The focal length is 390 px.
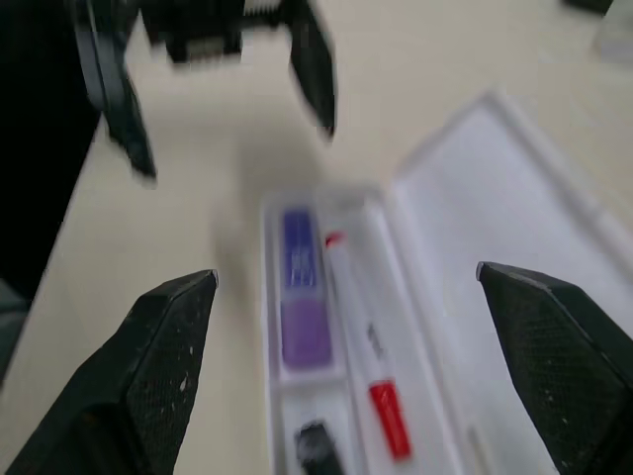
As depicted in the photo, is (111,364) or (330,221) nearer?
(111,364)

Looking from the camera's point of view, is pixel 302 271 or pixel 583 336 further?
pixel 302 271

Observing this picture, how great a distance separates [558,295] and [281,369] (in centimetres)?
16.4

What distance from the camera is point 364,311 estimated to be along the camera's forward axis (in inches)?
9.16

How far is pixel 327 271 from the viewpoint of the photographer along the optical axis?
0.784 ft

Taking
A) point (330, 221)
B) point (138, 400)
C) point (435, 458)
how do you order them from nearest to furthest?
point (138, 400), point (435, 458), point (330, 221)

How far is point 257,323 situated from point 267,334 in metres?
0.011

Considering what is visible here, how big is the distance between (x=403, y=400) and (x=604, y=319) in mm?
150

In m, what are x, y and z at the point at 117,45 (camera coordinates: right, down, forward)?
(-0.072, -0.072, 0.144)

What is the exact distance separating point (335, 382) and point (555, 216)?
13.4cm

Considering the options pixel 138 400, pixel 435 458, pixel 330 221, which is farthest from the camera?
pixel 330 221

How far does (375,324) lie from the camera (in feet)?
0.745

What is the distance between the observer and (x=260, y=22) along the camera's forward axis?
187 millimetres

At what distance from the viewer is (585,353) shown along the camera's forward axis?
0.063 m

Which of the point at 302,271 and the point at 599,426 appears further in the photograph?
the point at 302,271

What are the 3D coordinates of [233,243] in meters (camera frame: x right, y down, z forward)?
(-0.052, 0.004, 0.269)

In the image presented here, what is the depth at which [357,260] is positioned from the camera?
0.255 meters

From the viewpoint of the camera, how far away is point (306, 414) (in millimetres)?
196

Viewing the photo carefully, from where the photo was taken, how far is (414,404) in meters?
0.197

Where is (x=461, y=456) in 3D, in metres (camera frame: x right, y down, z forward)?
(0.071, 0.102, 0.180)

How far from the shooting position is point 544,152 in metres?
0.187

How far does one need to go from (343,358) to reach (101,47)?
0.181 m

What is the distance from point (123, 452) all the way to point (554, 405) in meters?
0.076
